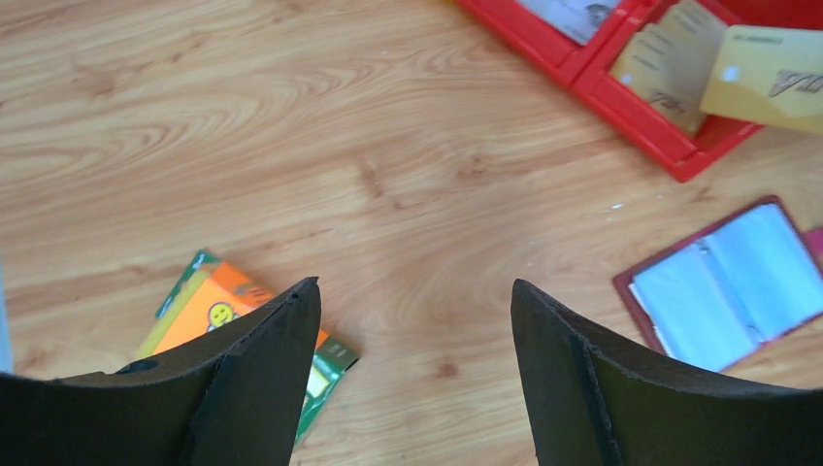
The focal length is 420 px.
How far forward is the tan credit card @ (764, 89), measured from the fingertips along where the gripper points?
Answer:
15.4 cm.
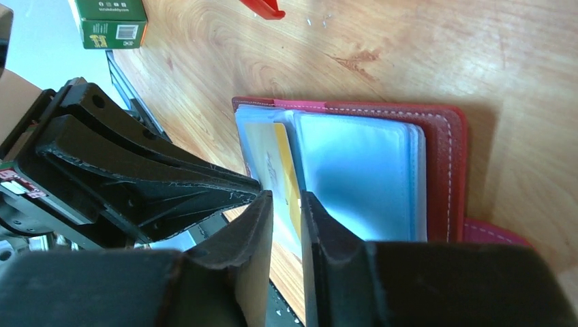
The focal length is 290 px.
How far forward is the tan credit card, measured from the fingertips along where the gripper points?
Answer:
4.4 cm.
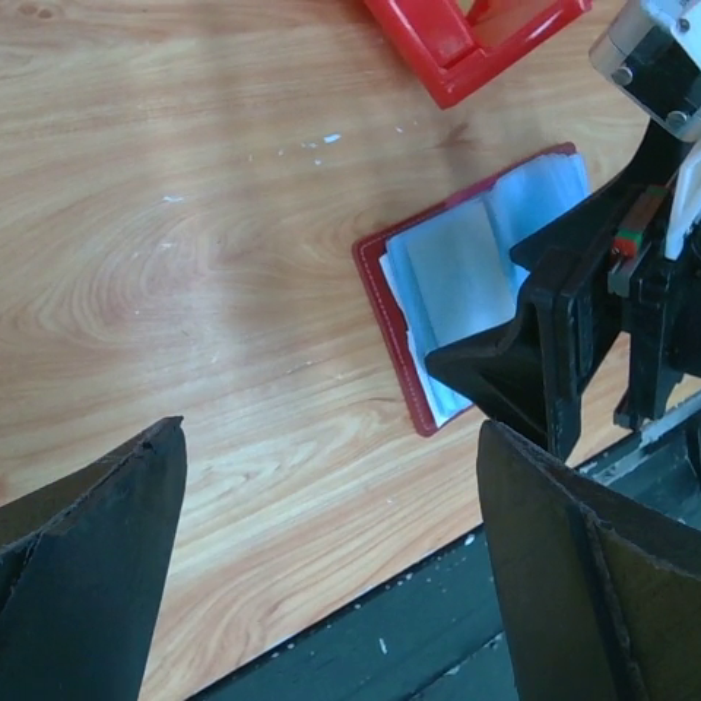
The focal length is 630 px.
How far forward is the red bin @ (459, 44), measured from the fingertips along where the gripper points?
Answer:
18.7 cm.
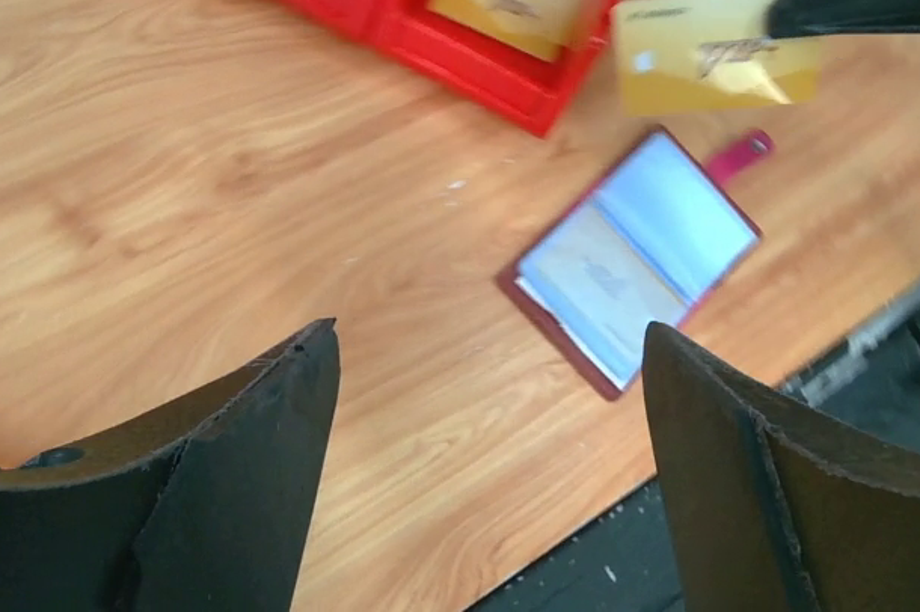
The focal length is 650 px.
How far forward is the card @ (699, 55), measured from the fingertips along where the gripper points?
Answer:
16.1 cm.
